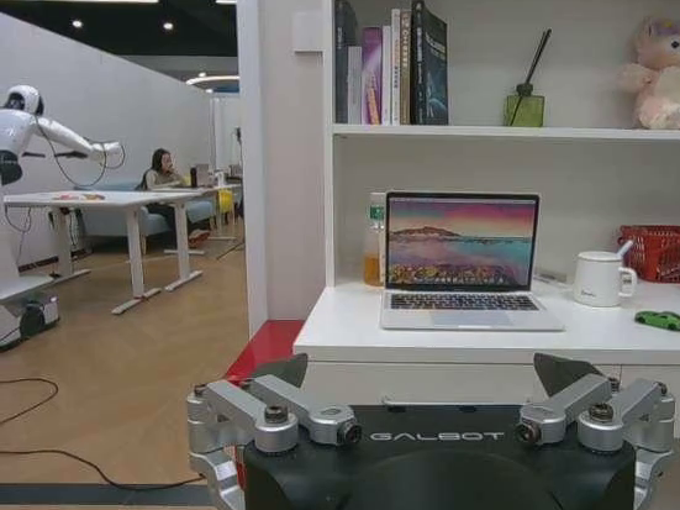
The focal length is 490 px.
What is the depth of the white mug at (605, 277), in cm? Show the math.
Actual span ≈ 10.6 cm
Edges: (602, 307), (609, 252)
Span in pixels = √((609 - 602)² + (307 - 252)²) = 55 px
Distance from the camera = focal length · actual span / span in pixels = 490 · 10.6 / 55 = 94.4 cm
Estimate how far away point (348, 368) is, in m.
0.725
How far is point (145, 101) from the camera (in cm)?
627.6
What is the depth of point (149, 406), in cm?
201.8
